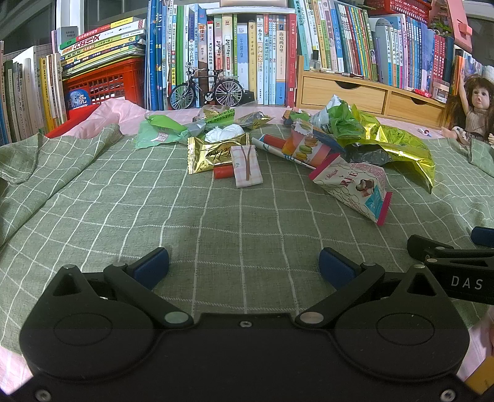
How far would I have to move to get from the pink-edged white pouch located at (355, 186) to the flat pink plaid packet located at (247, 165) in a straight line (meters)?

~0.10 m

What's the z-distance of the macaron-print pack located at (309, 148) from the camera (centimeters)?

21 cm.

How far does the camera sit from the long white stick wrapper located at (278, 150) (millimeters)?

Looks like 262 mm.

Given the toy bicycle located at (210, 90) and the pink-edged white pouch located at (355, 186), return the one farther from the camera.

Probably the toy bicycle.

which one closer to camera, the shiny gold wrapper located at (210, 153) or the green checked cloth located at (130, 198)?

The green checked cloth is the nearer one.

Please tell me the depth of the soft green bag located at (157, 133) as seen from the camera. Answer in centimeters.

28 cm or so.

